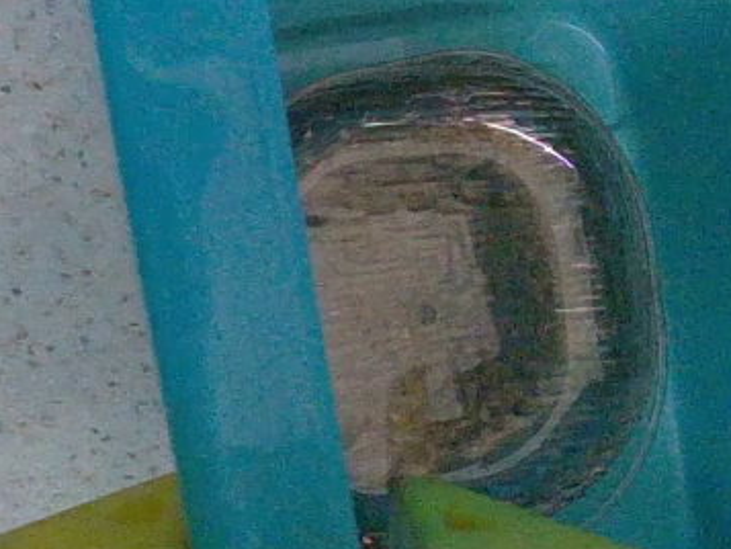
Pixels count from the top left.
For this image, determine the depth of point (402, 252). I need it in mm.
Roughly 244 mm
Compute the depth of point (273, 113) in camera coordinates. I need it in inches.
Roughly 2.4 in
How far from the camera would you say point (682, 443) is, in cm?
Roughly 30.5 cm
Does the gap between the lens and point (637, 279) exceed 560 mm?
Nope
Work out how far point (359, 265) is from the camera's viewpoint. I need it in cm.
Roughly 23.7 cm
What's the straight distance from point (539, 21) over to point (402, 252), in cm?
Roughly 9.2 cm
